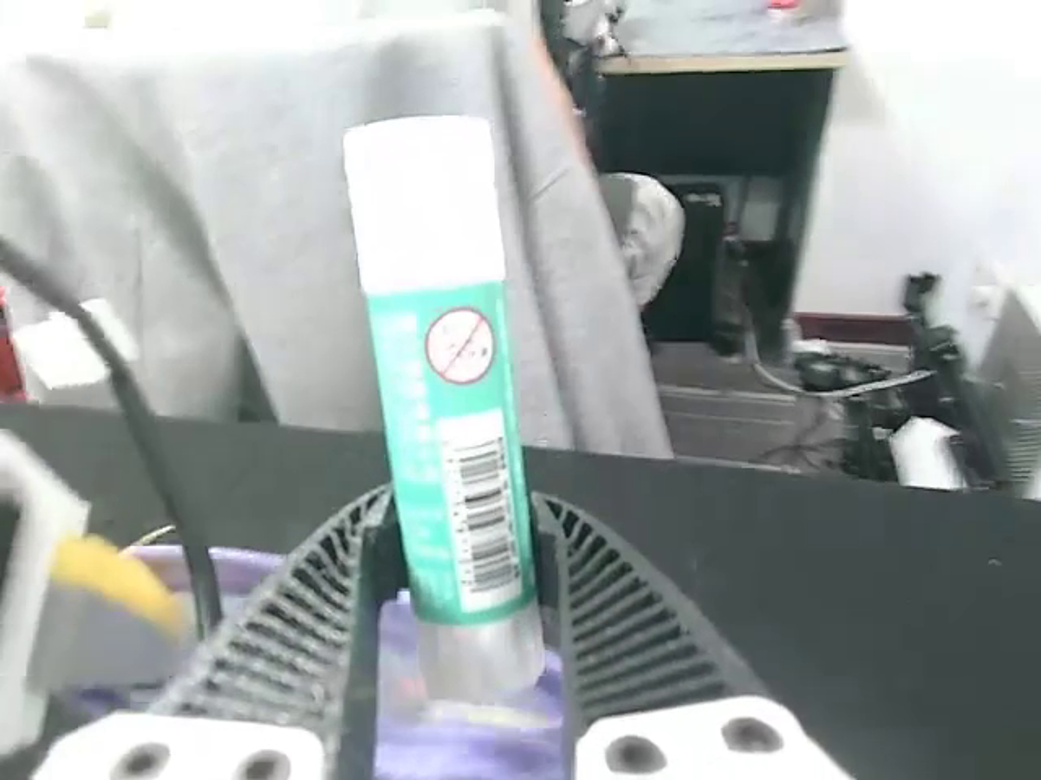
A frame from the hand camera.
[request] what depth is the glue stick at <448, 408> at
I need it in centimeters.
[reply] About 11.3 centimeters
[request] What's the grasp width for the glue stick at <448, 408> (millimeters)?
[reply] About 20 millimeters
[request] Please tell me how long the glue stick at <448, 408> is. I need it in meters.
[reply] About 0.093 meters
